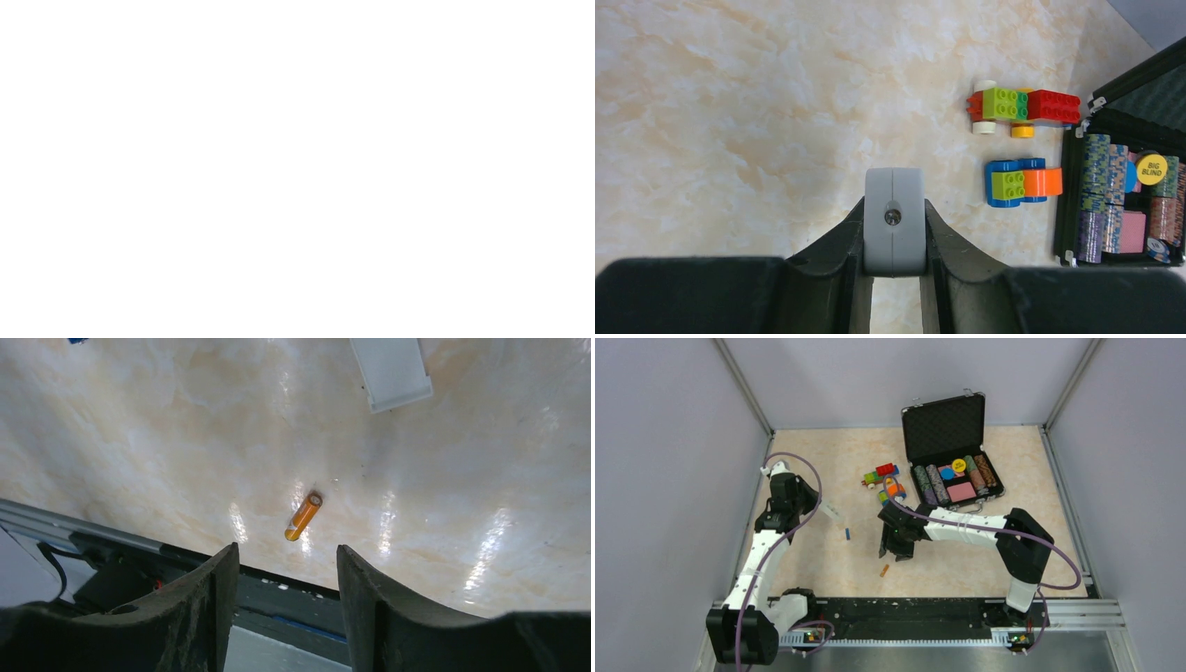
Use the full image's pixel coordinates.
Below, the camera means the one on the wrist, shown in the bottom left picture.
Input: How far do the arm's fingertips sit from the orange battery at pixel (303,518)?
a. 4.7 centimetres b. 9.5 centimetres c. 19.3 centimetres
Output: a
